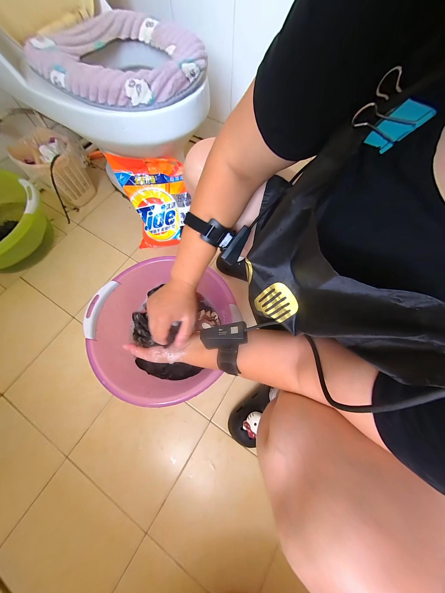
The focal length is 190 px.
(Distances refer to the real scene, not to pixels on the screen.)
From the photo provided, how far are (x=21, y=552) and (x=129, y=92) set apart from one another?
1151 mm

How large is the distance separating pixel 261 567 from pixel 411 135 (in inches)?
32.94

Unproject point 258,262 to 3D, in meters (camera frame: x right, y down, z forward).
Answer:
(0.050, -0.046, 0.254)

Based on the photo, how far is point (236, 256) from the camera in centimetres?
33.5

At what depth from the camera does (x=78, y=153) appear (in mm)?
735

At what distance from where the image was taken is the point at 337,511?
0.468ft

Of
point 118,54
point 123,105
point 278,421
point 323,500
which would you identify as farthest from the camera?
point 118,54

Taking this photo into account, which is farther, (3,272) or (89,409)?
(3,272)

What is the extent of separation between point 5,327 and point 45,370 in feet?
0.751

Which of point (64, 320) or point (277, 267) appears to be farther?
point (64, 320)

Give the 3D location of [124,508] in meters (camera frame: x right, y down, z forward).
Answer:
(-0.262, 0.564, 0.497)

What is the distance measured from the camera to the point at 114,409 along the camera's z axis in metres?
0.586

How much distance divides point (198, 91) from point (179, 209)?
0.299 metres

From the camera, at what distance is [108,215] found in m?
0.850

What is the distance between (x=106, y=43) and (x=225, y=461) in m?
1.238

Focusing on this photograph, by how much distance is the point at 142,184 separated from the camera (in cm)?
64.2

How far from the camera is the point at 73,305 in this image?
707 mm

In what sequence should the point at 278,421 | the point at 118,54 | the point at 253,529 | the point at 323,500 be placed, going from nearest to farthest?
the point at 323,500 → the point at 278,421 → the point at 253,529 → the point at 118,54

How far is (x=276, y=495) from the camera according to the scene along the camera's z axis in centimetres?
18.9

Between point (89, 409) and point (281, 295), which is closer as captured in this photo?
point (281, 295)

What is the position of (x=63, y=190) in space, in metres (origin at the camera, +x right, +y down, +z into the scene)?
(-0.661, -0.443, 0.779)

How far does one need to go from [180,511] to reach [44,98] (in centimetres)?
114.7

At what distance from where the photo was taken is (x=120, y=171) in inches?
24.63
